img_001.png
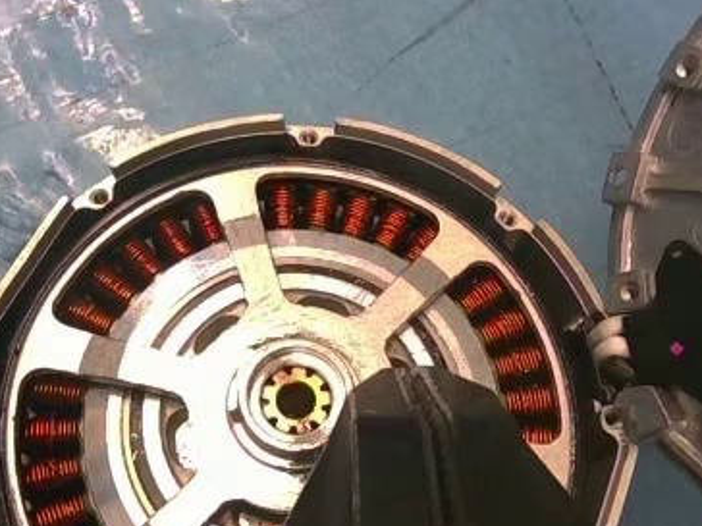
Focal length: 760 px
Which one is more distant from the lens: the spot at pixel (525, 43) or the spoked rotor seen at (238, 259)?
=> spot at pixel (525, 43)
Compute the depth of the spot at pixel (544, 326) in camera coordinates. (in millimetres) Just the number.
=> 115
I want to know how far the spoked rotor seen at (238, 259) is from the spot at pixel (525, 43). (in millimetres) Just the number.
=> 98
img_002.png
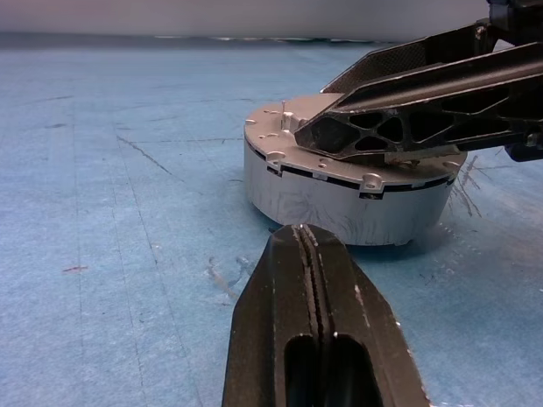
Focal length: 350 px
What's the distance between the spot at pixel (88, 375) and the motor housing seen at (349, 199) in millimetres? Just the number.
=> 99
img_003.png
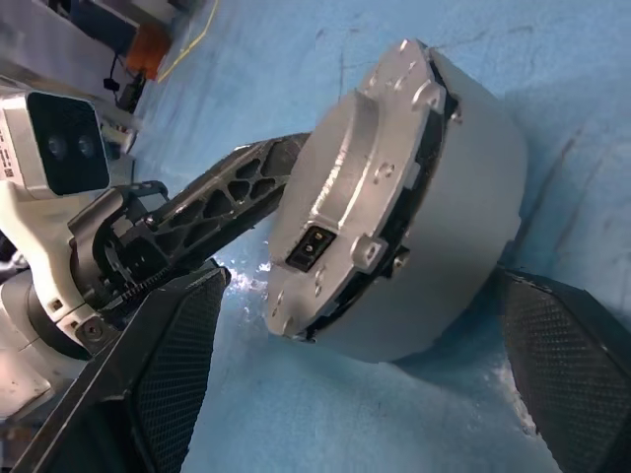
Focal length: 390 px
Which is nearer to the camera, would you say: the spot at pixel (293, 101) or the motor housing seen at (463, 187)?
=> motor housing seen at (463, 187)
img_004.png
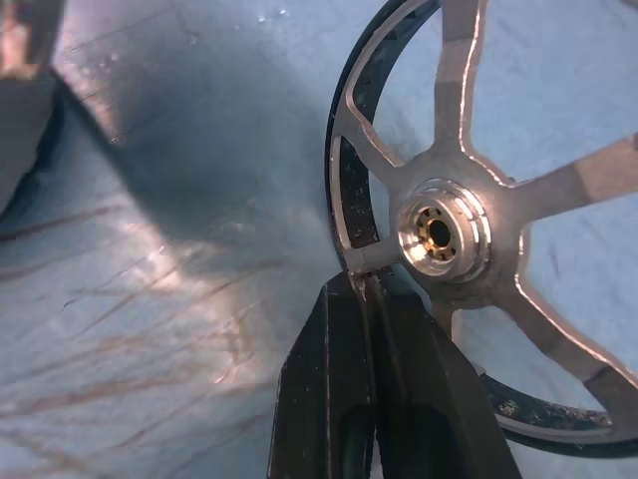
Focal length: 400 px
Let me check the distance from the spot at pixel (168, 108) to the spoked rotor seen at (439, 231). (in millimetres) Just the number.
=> 92
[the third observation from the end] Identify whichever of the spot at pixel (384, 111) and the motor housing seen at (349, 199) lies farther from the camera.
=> motor housing seen at (349, 199)
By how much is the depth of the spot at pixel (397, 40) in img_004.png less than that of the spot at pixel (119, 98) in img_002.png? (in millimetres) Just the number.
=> 215
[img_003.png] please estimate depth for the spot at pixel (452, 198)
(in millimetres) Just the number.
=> 77
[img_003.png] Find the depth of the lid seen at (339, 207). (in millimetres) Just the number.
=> 84
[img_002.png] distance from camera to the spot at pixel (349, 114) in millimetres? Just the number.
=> 114
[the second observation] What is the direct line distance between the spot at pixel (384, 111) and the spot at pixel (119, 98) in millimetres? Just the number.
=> 264
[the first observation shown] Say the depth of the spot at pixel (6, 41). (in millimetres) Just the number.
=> 166
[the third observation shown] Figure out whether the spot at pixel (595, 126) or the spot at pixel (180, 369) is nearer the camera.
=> spot at pixel (180, 369)
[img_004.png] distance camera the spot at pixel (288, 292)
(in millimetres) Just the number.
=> 111
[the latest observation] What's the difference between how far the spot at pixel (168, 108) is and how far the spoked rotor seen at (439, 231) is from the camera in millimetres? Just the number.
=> 46
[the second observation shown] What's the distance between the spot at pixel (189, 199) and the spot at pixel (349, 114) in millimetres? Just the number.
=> 92
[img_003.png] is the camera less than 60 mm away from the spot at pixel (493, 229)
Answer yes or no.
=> no
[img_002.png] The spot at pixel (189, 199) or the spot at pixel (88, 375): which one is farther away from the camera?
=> spot at pixel (189, 199)
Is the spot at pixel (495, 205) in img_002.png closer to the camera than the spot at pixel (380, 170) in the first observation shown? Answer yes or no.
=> no
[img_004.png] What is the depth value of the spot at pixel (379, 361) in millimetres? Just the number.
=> 69
